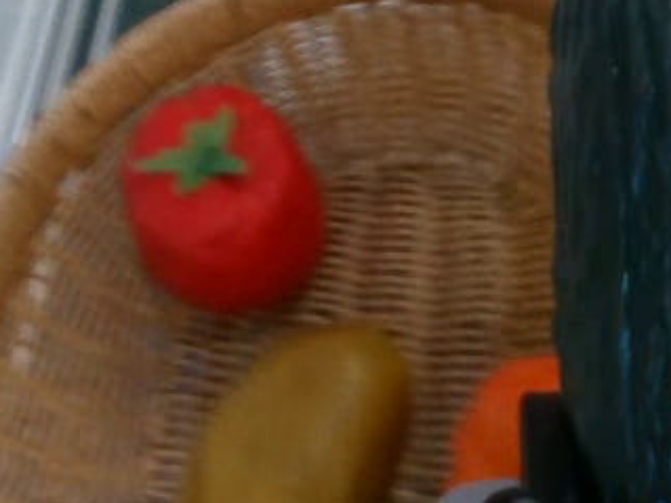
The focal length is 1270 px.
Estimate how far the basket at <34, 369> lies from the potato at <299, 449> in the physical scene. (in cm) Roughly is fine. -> 12 cm
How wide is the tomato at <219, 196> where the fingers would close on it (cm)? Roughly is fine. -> 6 cm
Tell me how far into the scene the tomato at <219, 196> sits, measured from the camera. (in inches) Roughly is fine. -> 16 in
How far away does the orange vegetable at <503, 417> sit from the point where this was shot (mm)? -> 351 mm
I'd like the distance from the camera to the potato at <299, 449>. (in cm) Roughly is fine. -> 38 cm
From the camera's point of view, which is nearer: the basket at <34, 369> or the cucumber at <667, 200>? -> the cucumber
